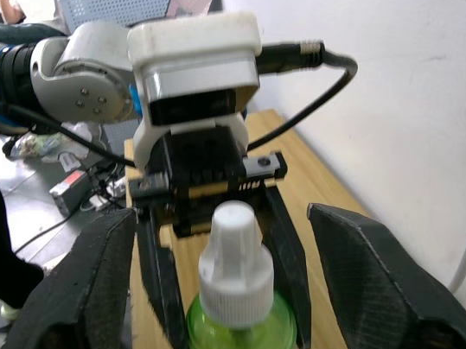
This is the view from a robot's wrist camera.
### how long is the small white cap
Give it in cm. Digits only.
4.3

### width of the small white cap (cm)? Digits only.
2.4

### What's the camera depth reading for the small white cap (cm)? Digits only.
10.5

